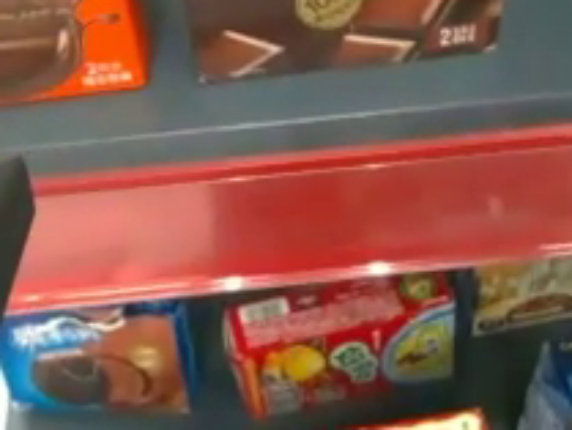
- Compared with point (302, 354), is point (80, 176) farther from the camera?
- Nope
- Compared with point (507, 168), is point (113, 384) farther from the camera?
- Yep
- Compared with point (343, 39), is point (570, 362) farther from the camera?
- Yep
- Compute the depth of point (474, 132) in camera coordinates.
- 24.8 cm
